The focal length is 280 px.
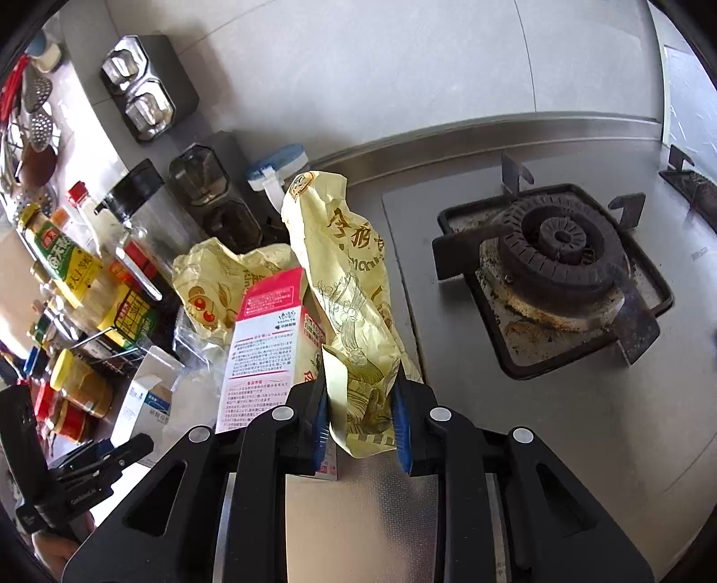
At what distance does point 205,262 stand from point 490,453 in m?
0.249

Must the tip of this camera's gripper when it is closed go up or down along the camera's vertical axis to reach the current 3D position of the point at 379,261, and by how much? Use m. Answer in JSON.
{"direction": "up", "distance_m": 0.050}

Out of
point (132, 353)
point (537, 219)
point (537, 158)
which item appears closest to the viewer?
point (537, 219)

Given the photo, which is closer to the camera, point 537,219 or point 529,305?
point 529,305

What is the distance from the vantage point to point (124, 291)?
0.767 feet

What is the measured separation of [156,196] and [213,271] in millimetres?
98

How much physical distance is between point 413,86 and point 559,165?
9.30 inches

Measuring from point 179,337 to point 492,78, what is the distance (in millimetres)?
537

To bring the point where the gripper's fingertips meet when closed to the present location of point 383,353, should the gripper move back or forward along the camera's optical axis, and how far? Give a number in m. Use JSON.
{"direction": "back", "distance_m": 0.034}

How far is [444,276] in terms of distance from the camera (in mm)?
209

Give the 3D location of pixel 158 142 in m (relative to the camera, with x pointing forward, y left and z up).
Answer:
(0.281, 0.294, 0.224)

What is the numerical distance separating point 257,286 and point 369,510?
182 millimetres

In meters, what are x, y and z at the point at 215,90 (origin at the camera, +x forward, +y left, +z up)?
(0.281, 0.208, 0.300)

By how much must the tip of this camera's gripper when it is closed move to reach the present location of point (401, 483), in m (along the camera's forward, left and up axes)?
(0.010, -0.026, -0.079)

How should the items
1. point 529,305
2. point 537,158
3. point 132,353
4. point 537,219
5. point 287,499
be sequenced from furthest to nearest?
point 537,158 → point 132,353 → point 537,219 → point 529,305 → point 287,499

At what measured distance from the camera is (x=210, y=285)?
0.737 feet

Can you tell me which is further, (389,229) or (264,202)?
(264,202)

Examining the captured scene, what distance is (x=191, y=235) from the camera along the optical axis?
0.796 feet

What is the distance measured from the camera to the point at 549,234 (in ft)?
0.609

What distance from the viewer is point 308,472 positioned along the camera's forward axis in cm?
6.5

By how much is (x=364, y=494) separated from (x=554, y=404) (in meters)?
0.130

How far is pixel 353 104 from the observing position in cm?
33.0

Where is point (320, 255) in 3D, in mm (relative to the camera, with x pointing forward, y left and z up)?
(95, 13, 14)

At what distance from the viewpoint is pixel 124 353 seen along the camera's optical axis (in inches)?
9.76

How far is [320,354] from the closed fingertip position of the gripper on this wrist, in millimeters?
51

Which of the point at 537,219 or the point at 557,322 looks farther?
the point at 537,219

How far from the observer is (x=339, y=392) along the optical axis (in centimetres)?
9.3
